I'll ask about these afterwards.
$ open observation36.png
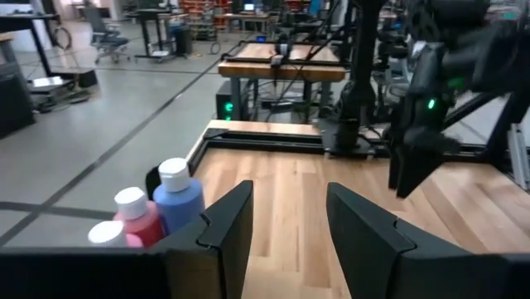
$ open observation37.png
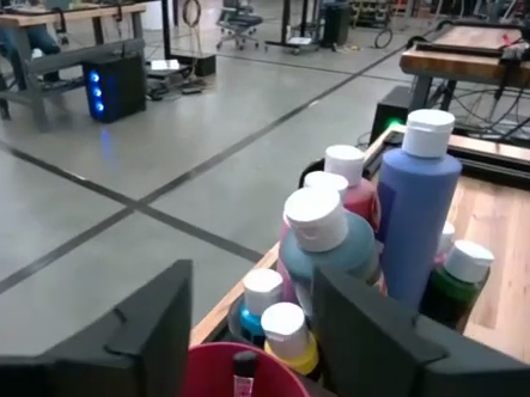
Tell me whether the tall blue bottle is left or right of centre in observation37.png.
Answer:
right
